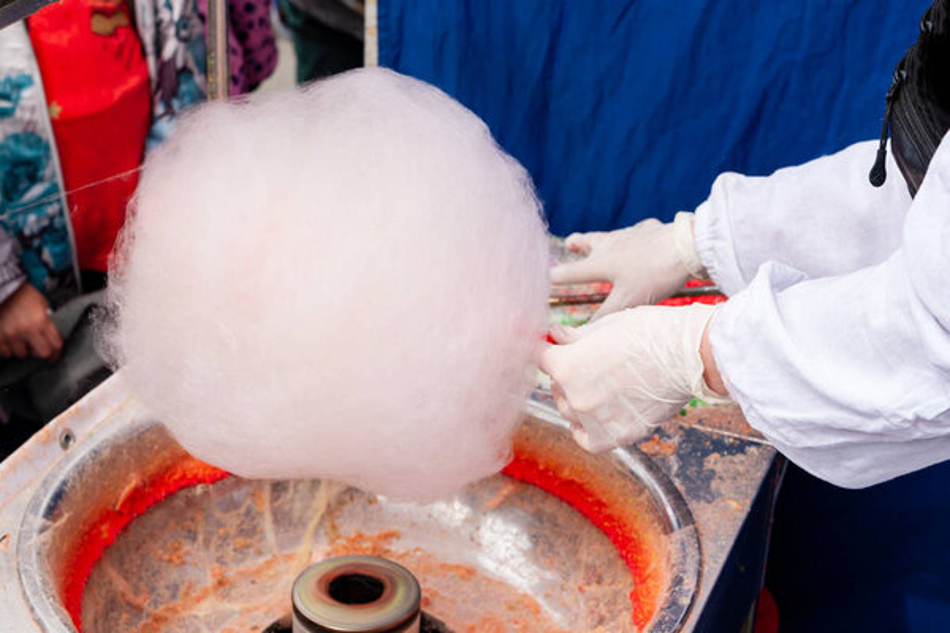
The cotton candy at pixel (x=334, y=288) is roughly 26.6 centimetres across.
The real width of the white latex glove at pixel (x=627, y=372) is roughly 8.3 centimetres.
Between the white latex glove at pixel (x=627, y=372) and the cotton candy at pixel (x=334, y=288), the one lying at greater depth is the white latex glove.
